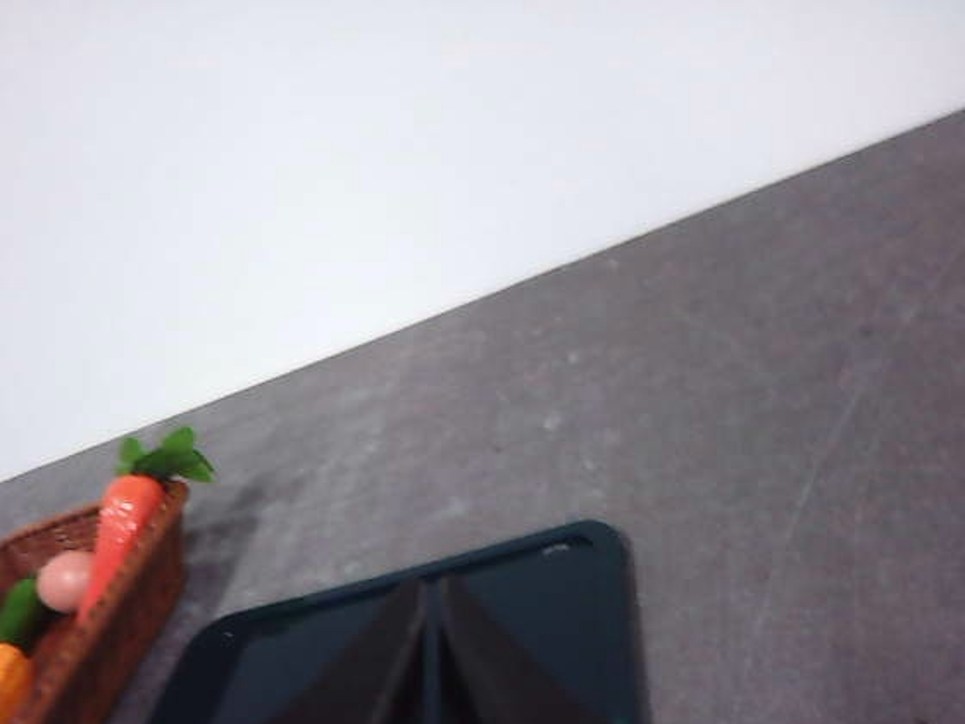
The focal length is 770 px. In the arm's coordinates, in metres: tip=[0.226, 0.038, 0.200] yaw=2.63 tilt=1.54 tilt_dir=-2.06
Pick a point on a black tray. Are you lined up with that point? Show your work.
Black tray: at (552, 604)
Spot straight below the gripper: below the picture
Error right in the picture ≈ -0.020 m
Error up in the picture ≈ 0.203 m
Picture right, in the arm's axes = (cos(yaw), sin(yaw)) = (cos(2.63), sin(2.63)) = (-0.872, 0.490)
Picture up, in the arm's axes = (-sin(yaw), cos(yaw)) = (-0.490, -0.872)
Move = error right × picture right + error up × picture up = -0.020 × (-0.872, 0.490) + 0.203 × (-0.490, -0.872) = (-0.082, -0.187) m
Target = tip + move = (0.226, 0.038) + (-0.082, -0.187) = (0.144, -0.149) m
Distance to move = √((-0.082)² + (-0.187)²) = 0.204 m
Lined up (within 0.02 m)? 0.204 ≥ 0.02, so no
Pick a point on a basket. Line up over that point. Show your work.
Basket: at (68, 664)
Spot straight below the gripper: below the picture
Error right in the picture ≈ -0.264 m
Error up in the picture ≈ 0.223 m
Picture right, in the arm's axes = (cos(yaw), sin(yaw)) = (cos(2.63), sin(2.63)) = (-0.872, 0.490)
Picture up, in the arm's axes = (-sin(yaw), cos(yaw)) = (-0.490, -0.872)
Move = error right × picture right + error up × picture up = -0.264 × (-0.872, 0.490) + 0.223 × (-0.490, -0.872) = (0.121, -0.324) m
Target = tip + move = (0.226, 0.038) + (0.121, -0.324) = (0.347, -0.286) m
Distance to move = √(0.121² + (-0.324)²) = 0.346 m
Lined up before the move (within 0.02 m)? 0.346 ≥ 0.02, so no
